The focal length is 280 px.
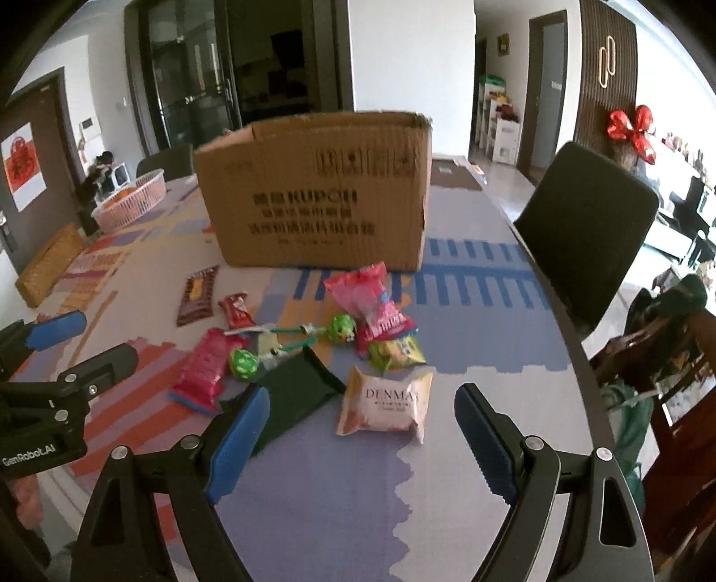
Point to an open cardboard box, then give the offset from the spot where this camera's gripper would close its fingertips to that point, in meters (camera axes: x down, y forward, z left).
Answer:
(322, 193), offset (-0.139, 0.101, 0.036)

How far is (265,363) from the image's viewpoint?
215 mm

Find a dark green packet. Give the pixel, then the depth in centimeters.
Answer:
(298,394), 19.3 centimeters

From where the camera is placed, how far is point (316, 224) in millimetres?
257

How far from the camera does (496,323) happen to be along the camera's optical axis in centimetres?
24.0

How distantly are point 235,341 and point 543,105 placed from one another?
3754mm

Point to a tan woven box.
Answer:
[49,264]

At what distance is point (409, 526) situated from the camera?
5.18 inches

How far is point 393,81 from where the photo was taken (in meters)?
1.01

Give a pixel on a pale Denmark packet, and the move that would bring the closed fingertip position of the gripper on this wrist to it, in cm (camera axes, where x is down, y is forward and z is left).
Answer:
(387, 403), offset (2.4, 4.0, -1.5)

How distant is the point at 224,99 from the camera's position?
46.53 inches

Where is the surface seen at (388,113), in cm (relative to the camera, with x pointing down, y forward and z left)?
(-24.3, 28.2, -3.3)

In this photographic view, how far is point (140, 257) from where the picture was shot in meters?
0.37

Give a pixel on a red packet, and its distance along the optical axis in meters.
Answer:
[207, 367], 0.203 meters

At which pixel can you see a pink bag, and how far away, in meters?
[369, 300], 0.224 meters

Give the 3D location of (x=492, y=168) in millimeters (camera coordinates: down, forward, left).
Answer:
(-1658, 2711, -1555)

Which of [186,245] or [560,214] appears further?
[560,214]

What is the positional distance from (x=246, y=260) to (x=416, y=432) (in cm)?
26.2

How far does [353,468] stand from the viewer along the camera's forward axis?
0.16 m

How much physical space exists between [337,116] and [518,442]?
1.221 feet

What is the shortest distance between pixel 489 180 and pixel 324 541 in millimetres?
3042

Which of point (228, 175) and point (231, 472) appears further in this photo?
point (228, 175)
